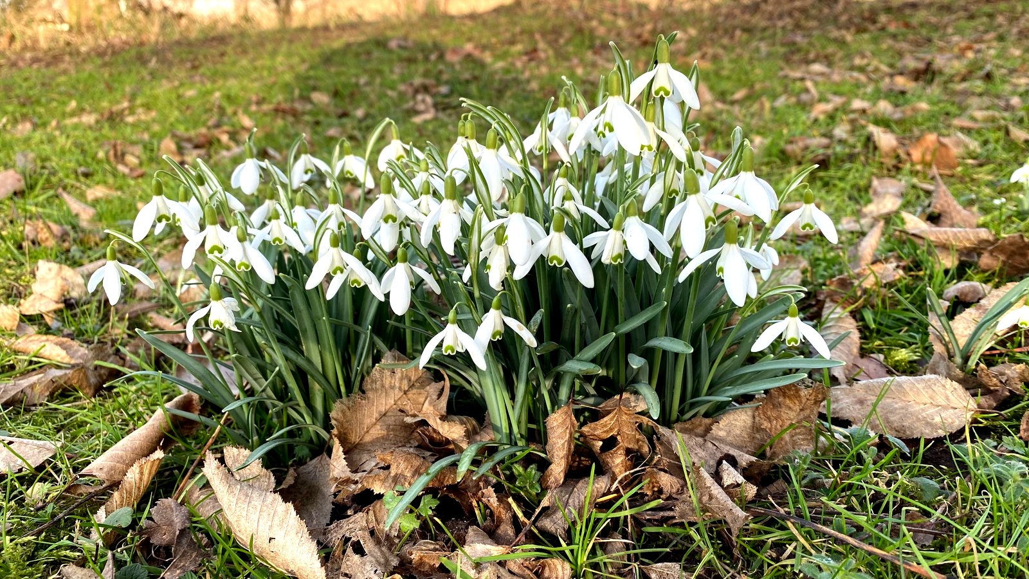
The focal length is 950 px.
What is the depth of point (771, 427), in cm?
43.6
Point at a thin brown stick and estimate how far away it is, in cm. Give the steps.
Pixel: (844, 540)
Edge pixels: (749, 507), (945, 577)
Span in pixels = √((945 − 749)² + (577 − 507)²) = 208 px
Real span ≈ 8.3 cm
Depth = focal length × real span / span in pixels = 950 × 8.3 / 208 = 37.9 cm
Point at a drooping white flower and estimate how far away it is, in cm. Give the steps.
Pixel: (730, 265)
Edge pixels: (708, 249), (756, 286)
Span in pixels = √((756 − 708)² + (286 − 249)²) = 61 px
Real span ≈ 2.4 cm
Depth = focal length × real span / span in pixels = 950 × 2.4 / 61 = 37.4 cm
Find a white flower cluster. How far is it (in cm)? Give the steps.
Pixel: (502, 219)
Edge pixels: (91, 281), (811, 193)
Span in pixels = √((811 − 91)² + (281 − 193)²) = 725 px
Real span ≈ 31.0 cm
Depth = focal length × real span / span in pixels = 950 × 31.0 / 725 = 40.6 cm
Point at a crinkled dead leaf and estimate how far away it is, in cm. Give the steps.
Pixel: (905, 405)
Edge pixels: (831, 402), (975, 408)
Span in pixels = √((975 − 831)² + (408 − 402)²) = 144 px
Real span ≈ 7.0 cm
Depth = focal length × real span / span in pixels = 950 × 7.0 / 144 = 46.2 cm
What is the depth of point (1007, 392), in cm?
47.1
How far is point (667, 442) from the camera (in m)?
0.42
